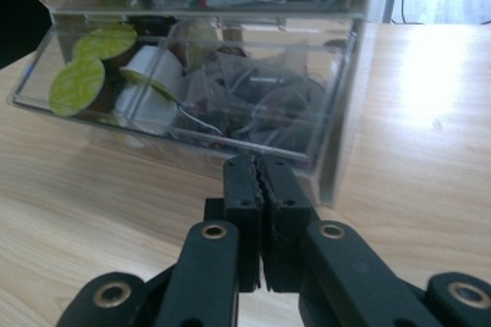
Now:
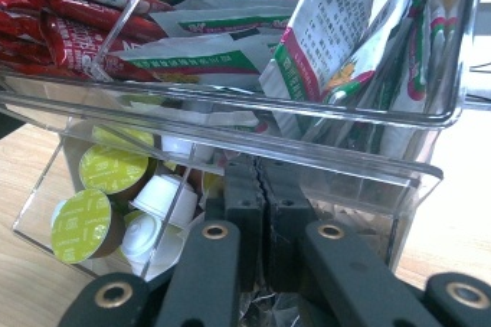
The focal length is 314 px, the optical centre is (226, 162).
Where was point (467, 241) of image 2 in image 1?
[433, 114]
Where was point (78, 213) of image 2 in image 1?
[73, 76]
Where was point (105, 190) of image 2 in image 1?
[99, 56]
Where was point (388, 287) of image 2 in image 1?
on the gripper
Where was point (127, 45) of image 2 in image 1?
out of view
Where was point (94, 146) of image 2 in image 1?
[86, 30]
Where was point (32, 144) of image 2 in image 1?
hidden
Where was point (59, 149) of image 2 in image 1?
[54, 33]
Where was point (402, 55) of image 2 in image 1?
out of view
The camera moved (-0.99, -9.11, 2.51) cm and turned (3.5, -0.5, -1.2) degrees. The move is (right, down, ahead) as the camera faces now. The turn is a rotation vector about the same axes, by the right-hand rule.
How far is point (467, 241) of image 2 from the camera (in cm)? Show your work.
In image 1: (433, 114)
Lens distortion: small
Without the rotation = (433, 114) rotated by (-3.5, 0.5, 1.2) degrees = (436, 138)
Disparity in y = 138 - 241 = -103 px
Pixels from centre = 138 - 162 = -24 px
Depth = (focal length * move down - pixels from centre * move ahead) / disparity = (314 * (-9.11) - (-24) * 2.51) / (-103) = (-2860.54 - (-60.24)) / (-103) = -2800.3 / (-103) = 27.2 cm
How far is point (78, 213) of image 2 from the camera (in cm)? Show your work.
In image 1: (73, 76)
Lens distortion: small
Without the rotation = (73, 76) rotated by (-3.5, 0.5, 1.2) degrees = (80, 94)
Disparity in y = 94 - 213 = -119 px
Pixels from centre = 94 - 162 = -68 px
Depth = (focal length * move down - pixels from centre * move ahead) / disparity = (314 * (-9.11) - (-68) * 2.51) / (-119) = (-2860.54 - (-170.68)) / (-119) = -2689.86 / (-119) = 22.6 cm
